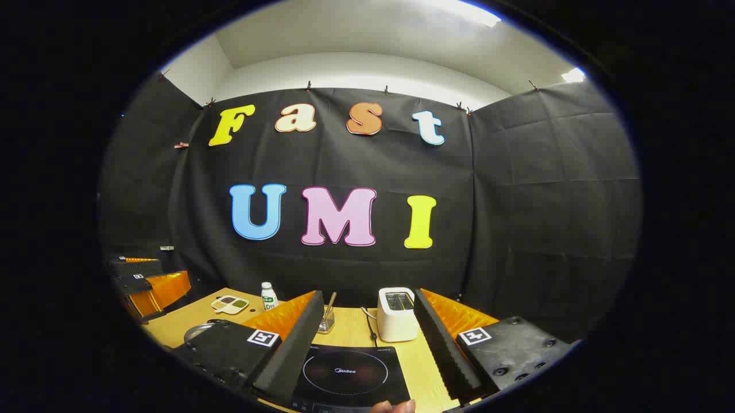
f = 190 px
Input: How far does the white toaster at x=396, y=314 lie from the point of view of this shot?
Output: 46.7 cm.
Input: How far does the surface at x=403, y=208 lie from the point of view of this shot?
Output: 98.0 cm.
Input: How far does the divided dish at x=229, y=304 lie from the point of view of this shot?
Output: 56.3 cm.
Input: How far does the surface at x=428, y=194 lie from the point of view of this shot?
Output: 100.8 cm.
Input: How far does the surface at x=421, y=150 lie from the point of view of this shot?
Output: 103.3 cm.
